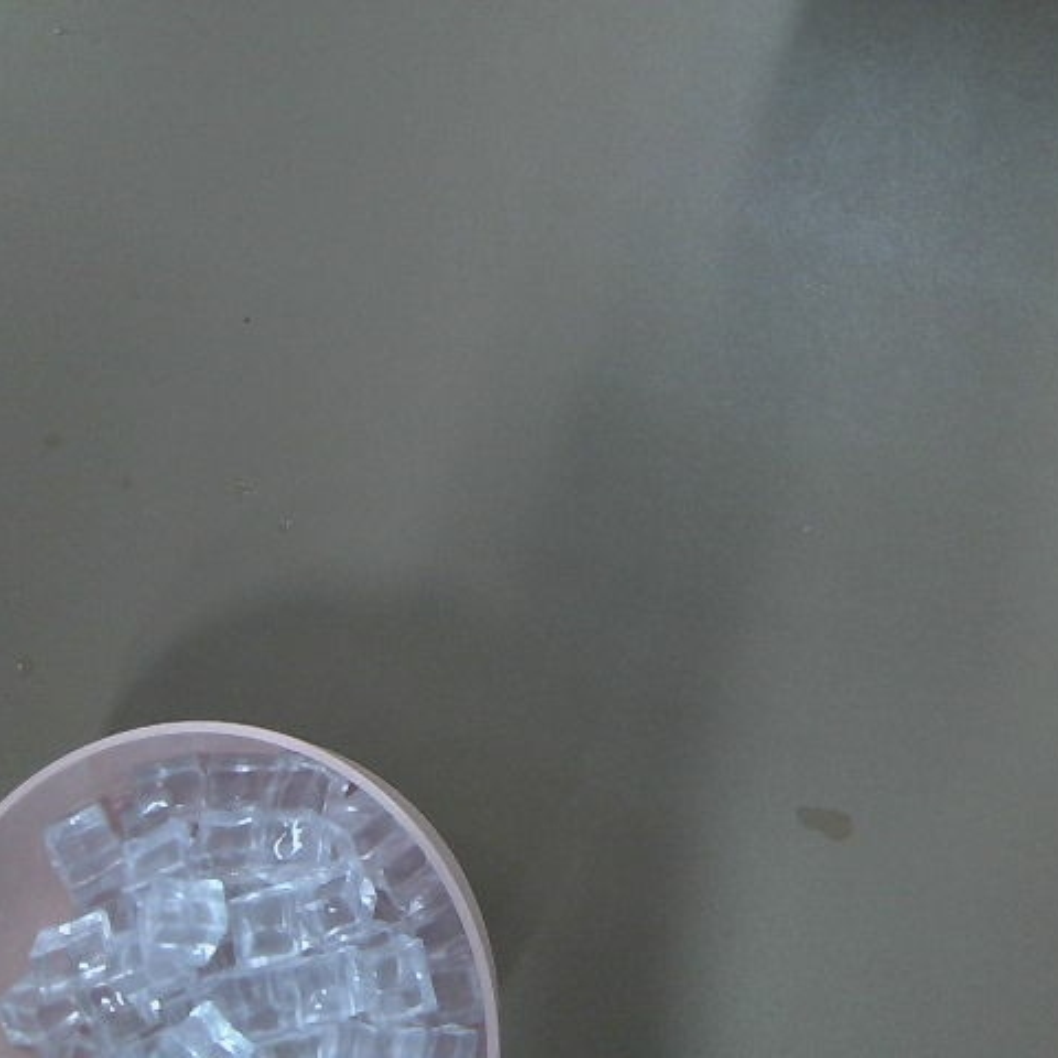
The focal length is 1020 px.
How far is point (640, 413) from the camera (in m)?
0.429
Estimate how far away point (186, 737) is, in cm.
34.3
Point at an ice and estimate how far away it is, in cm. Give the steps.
Pixel: (82, 847)
Endpoints: (68, 817), (106, 894)
Span in the image = sqrt((106 - 68)**2 + (894 - 817)**2) = 86 px
Physical span ~ 3.1 cm
Depth = focal length * physical span / span in the image = 1020 * 3.1 / 86 = 36.8 cm
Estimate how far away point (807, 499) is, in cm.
41.6
